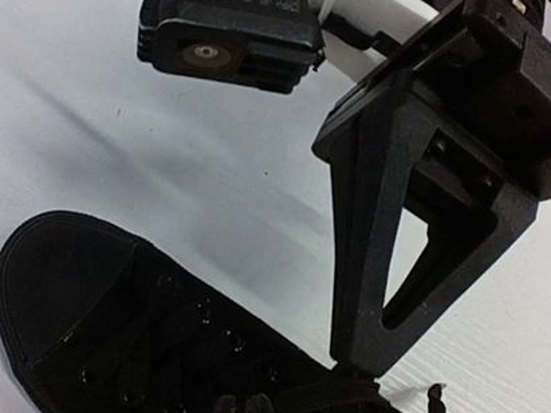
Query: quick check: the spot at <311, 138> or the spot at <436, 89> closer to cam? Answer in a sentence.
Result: When the spot at <311, 138> and the spot at <436, 89> are compared by distance to the camera, the closer is the spot at <436, 89>.
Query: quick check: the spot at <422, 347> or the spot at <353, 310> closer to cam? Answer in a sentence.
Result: When the spot at <422, 347> and the spot at <353, 310> are compared by distance to the camera, the closer is the spot at <353, 310>.
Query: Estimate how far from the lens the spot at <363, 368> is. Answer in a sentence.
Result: The distance from the camera to the spot at <363, 368> is 12.5 cm.
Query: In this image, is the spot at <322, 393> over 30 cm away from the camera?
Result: nope
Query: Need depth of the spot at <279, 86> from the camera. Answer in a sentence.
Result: The spot at <279, 86> sits 14.4 cm from the camera.
